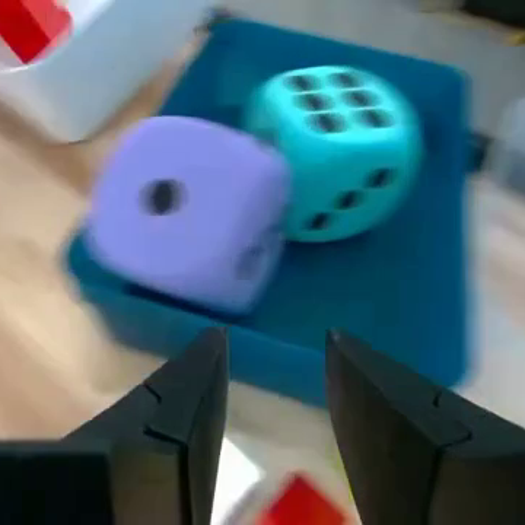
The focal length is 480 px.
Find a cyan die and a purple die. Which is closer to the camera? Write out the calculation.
Cyan die: at (327, 111), depth ≈ 26.5 cm
Purple die: at (191, 194), depth ≈ 21.3 cm
Depths: 21.3 < 26.5
Answer: purple die
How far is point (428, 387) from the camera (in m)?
0.075
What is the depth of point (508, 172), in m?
0.360
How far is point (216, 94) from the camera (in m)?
0.369
